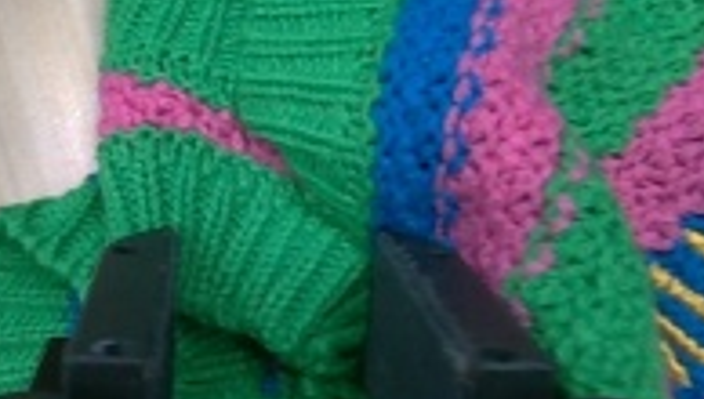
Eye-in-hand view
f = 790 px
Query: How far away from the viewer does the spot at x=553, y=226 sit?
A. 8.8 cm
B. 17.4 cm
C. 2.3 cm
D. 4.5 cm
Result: A.
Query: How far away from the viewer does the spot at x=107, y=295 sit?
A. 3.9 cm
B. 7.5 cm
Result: B.
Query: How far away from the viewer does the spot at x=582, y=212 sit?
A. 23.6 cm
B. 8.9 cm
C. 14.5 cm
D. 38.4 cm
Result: B.
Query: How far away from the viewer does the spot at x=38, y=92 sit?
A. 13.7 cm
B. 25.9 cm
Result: A.
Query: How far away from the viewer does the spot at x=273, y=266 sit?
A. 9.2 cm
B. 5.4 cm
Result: A.
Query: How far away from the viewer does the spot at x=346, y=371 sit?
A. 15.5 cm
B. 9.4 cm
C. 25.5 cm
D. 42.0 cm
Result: B.
